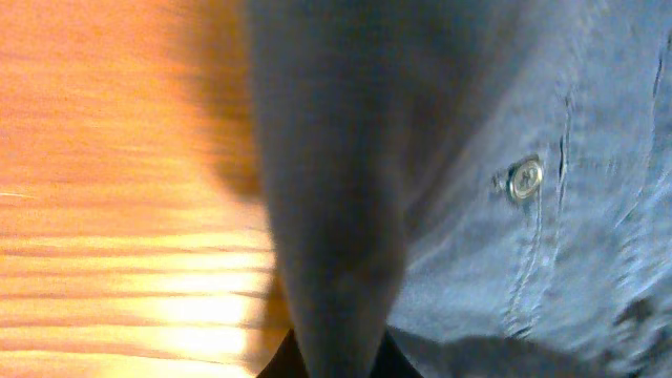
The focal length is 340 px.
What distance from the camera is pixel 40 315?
0.489 ft

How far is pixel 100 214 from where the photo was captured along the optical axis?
0.474 feet

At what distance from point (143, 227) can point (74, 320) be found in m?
0.05

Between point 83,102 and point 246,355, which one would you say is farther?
point 246,355

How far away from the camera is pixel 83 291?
15.0 cm

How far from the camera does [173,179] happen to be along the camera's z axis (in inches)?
5.73

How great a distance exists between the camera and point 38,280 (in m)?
0.15

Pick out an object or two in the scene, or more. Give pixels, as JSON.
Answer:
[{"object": "navy cloth", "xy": [336, 210]}, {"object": "button", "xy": [524, 180]}]

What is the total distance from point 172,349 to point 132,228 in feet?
0.20

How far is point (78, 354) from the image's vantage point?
0.506 feet

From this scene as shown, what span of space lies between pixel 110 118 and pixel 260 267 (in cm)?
8.8

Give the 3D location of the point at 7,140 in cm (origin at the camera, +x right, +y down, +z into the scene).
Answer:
(-13.1, -2.0, 13.4)

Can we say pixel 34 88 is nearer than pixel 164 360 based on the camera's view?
Yes

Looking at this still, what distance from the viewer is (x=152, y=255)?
0.494ft

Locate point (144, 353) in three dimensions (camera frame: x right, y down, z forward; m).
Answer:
(-0.091, 0.077, 0.158)

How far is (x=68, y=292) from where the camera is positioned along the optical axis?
5.86 inches

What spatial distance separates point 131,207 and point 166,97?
50 millimetres
